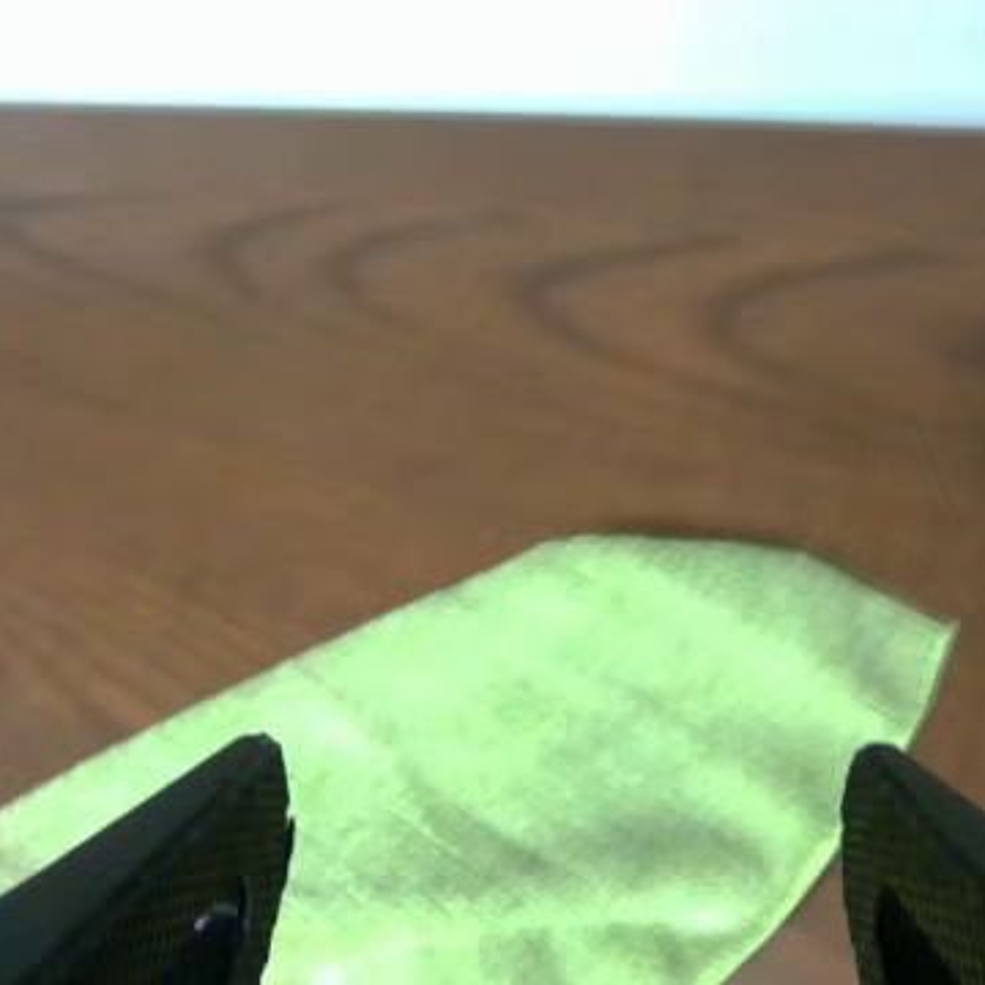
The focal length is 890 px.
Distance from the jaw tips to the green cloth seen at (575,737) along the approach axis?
18.0 cm along the approach axis.
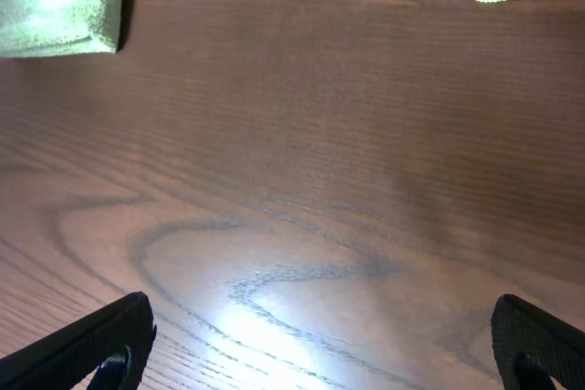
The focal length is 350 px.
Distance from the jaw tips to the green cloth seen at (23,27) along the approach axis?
25.2 cm along the approach axis.
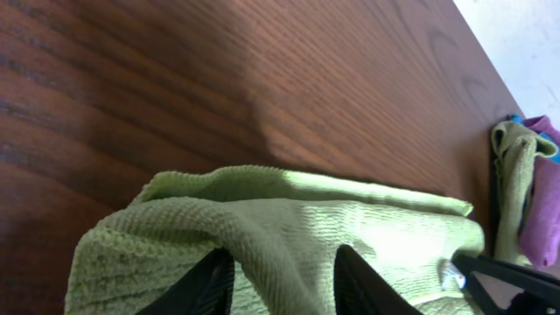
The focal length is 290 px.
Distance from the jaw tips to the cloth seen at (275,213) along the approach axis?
3.3 cm along the approach axis.
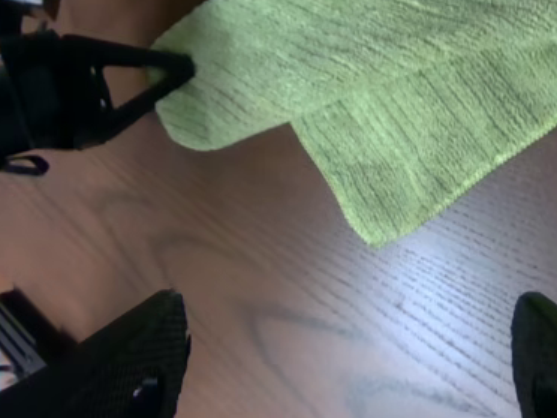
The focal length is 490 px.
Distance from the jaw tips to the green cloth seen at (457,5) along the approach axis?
18.9 cm along the approach axis.
